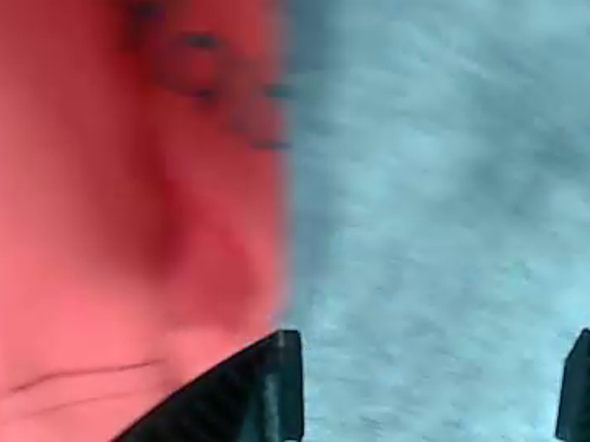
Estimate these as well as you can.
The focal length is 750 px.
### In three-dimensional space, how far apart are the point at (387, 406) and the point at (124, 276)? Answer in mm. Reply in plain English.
The real-world distance between the point at (387, 406) and the point at (124, 276) is approximately 75 mm.

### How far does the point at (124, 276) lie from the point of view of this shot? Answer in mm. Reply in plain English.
In this image, the depth of the point at (124, 276) is roughly 147 mm.

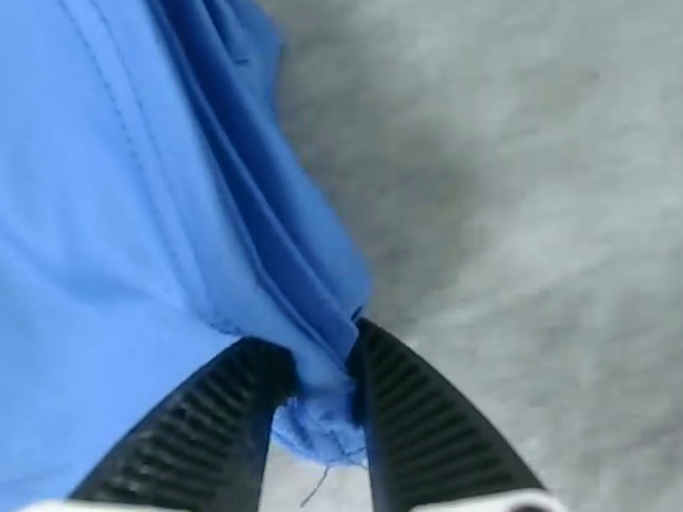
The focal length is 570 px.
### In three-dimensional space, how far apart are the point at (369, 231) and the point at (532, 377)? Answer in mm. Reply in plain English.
The real-world distance between the point at (369, 231) and the point at (532, 377) is approximately 61 mm.

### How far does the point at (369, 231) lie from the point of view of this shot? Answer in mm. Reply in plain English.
In this image, the depth of the point at (369, 231) is roughly 147 mm.

